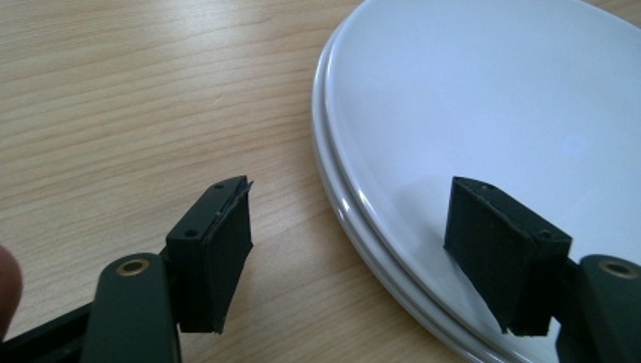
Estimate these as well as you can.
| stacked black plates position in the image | Not visible |
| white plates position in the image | (484, 114) |
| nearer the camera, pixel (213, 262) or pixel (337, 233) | Pixel (213, 262) |
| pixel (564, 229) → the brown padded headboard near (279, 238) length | Brown padded headboard not visible |
